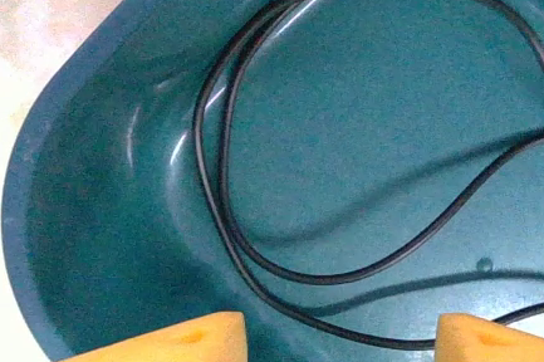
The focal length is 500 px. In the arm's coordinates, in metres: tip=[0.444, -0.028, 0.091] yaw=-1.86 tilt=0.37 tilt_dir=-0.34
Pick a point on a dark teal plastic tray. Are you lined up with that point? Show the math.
Dark teal plastic tray: at (380, 101)
Where the gripper would land: (336, 212)
Offset right in the image: about 0.014 m
Offset up in the image: about 0.038 m
Image right, in the arm's axes = (cos(yaw), sin(yaw)) = (cos(-1.86), sin(-1.86)) = (-0.285, -0.958)
Image up, in the arm's axes = (-sin(yaw), cos(yaw)) = (0.958, -0.285)
Move = offset right * image right + offset up * image up = 0.014 * (-0.285, -0.958) + 0.038 * (0.958, -0.285) = (0.032, -0.024) m
Target = tip + move = (0.444, -0.028) + (0.032, -0.024) = (0.476, -0.052) m
Distance to move = sqrt(0.032^2 + (-0.024)^2) = 0.040 m
Lined up (within 0.02 m)? 0.040 >= 0.02, so no
